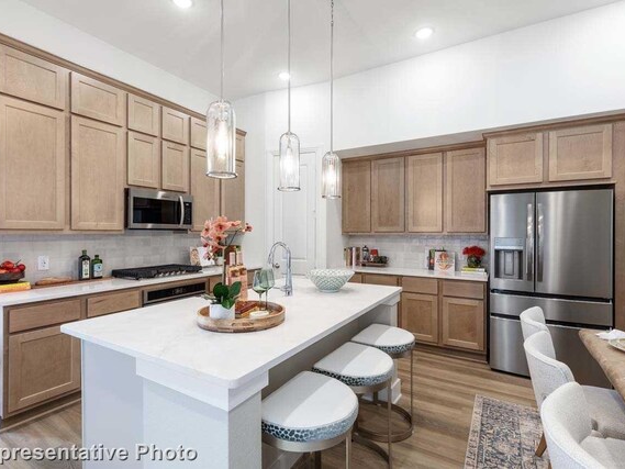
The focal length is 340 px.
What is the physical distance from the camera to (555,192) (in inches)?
120

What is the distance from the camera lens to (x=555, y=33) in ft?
10.0

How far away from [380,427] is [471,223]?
2479 mm

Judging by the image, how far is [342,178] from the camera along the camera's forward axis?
4.64 m

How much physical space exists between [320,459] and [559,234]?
2.71 m

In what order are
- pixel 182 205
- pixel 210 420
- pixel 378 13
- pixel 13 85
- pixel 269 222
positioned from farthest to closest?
pixel 269 222 → pixel 182 205 → pixel 378 13 → pixel 13 85 → pixel 210 420

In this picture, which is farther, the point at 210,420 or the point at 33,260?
the point at 33,260

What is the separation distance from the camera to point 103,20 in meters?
2.96

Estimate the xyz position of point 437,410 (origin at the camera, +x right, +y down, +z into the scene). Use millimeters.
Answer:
(937, 1317, 2582)

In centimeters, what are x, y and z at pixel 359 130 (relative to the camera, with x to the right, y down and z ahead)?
(55, -122, 400)

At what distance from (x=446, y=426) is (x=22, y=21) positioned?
14.7ft

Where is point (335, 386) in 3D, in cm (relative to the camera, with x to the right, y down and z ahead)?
(10, 68, 154)

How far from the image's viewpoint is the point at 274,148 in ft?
14.7

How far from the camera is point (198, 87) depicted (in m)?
4.34

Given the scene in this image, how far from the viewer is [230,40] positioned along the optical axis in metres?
3.30

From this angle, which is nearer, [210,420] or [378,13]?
[210,420]

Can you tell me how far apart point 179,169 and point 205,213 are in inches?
23.7

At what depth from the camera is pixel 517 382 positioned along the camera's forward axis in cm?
308

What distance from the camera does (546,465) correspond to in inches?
76.1

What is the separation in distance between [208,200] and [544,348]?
354 cm

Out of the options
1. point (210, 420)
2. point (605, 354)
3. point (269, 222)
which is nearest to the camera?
point (210, 420)

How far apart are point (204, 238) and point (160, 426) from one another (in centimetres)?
79

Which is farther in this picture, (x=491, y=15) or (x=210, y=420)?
(x=491, y=15)
